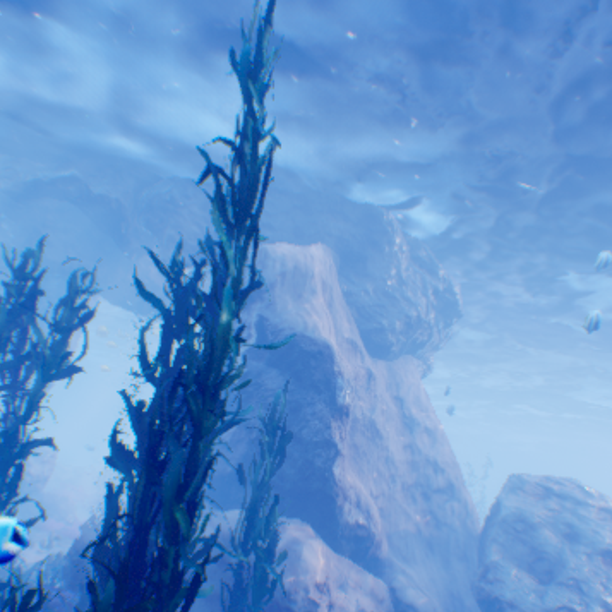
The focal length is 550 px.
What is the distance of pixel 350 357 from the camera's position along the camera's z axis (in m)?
14.7

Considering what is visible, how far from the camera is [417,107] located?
1291 centimetres

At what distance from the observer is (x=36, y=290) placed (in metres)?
8.63

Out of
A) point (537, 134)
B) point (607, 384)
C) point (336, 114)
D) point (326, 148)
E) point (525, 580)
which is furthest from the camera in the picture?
point (607, 384)

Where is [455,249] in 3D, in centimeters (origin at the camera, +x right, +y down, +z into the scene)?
(522, -185, 1926)

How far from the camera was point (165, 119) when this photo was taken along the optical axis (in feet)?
51.4

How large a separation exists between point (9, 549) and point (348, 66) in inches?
443

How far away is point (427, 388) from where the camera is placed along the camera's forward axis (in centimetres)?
4577

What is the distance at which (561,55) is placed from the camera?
35.0 feet

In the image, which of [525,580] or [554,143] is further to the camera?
[554,143]

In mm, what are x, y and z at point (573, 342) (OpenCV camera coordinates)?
(13122, 1836, 26123)

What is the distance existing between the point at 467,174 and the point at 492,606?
10.7 meters

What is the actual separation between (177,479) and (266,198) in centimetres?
1400

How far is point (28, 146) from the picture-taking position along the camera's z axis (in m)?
18.9

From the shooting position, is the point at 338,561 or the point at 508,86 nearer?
the point at 338,561

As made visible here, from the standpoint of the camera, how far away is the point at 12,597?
14.2ft

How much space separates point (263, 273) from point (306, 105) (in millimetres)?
4013

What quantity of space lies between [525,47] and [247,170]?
7734mm

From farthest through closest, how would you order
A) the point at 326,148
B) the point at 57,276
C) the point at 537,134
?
1. the point at 57,276
2. the point at 326,148
3. the point at 537,134

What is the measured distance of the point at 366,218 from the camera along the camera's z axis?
57.4 ft

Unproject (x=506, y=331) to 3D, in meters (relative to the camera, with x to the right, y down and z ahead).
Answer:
(9.99, 1.37, 26.73)

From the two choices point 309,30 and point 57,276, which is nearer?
point 309,30

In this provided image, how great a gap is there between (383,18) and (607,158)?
6.25 m
